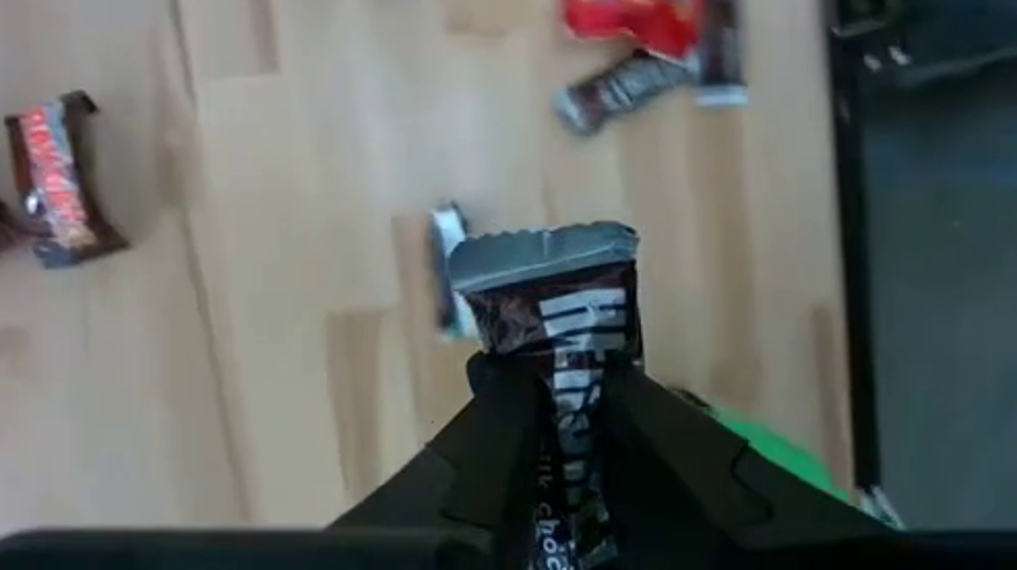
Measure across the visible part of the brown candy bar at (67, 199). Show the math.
Actual span ≈ 7.5 cm
Endpoints: (46, 104), (82, 263)
Span in pixels = √((82 - 46)² + (263 - 104)²) = 163 px
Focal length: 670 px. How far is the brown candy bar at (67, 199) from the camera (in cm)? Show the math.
Distance from the camera = focal length · actual span / span in pixels = 670 · 7.5 / 163 = 30.8 cm
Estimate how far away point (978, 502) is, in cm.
150.9
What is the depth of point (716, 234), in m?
0.400
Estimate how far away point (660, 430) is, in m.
0.079
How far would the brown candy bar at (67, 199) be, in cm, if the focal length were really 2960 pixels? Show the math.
Distance from the camera = focal length · actual span / span in pixels = 2960 · 7.5 / 163 = 136.2 cm
